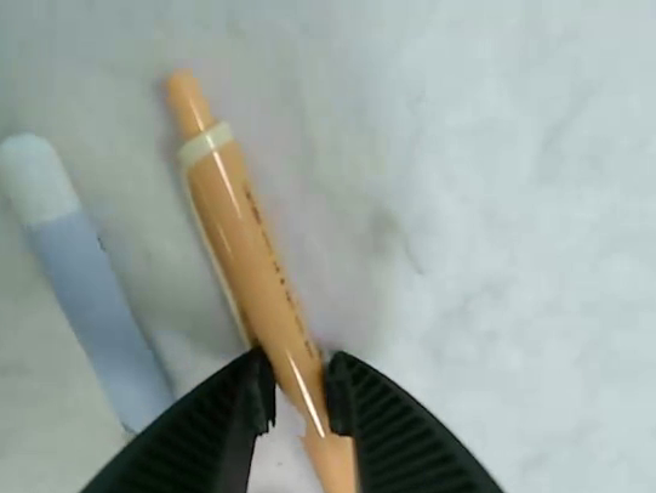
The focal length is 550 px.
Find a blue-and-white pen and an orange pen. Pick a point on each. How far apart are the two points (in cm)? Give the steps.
Blue-and-white pen: at (91, 292), depth ≈ 12.0 cm
Orange pen: at (239, 231), depth ≈ 11.5 cm
Offset in the image plane ≈ 3.5 cm
Depth offset = 12.0 − 11.5 = 0.5 cm
Distance = √(offset in the image plane² + depth offset²) = √(3.5² + 0.5²) = 3.5 cm
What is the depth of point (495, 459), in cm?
14.5
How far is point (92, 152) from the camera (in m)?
0.111
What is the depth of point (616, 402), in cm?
13.7
